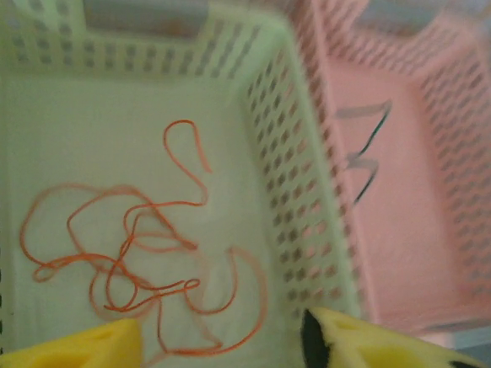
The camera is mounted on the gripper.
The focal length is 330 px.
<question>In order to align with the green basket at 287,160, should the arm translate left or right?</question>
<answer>Right.</answer>
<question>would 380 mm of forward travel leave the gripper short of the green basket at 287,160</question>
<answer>No.</answer>
